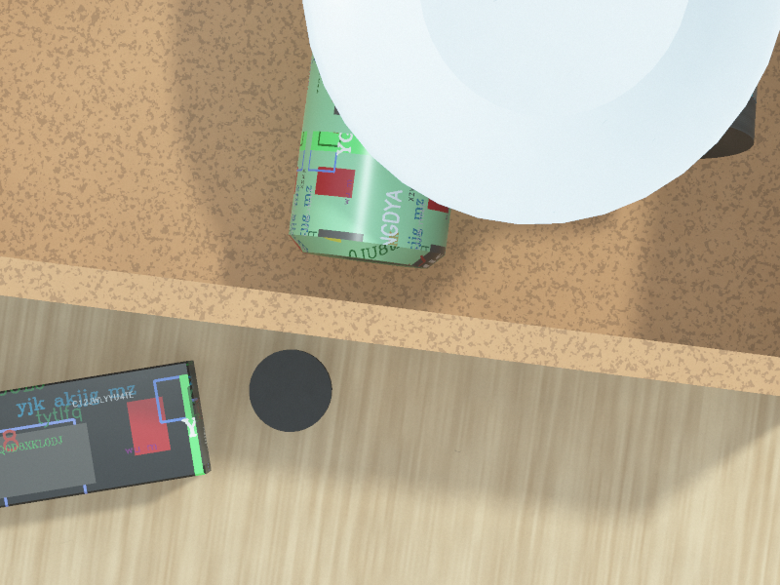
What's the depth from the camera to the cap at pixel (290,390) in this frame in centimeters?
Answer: About 112.1 cm
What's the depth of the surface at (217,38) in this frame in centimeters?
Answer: About 113.9 cm
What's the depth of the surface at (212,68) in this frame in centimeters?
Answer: About 113.9 cm
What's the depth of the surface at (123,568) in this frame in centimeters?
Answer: About 113.9 cm
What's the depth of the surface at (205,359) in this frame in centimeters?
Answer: About 114.0 cm
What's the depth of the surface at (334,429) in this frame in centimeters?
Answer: About 114.0 cm
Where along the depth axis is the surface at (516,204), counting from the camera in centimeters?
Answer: About 103.1 cm
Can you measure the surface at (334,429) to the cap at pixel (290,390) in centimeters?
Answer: About 3.0 cm
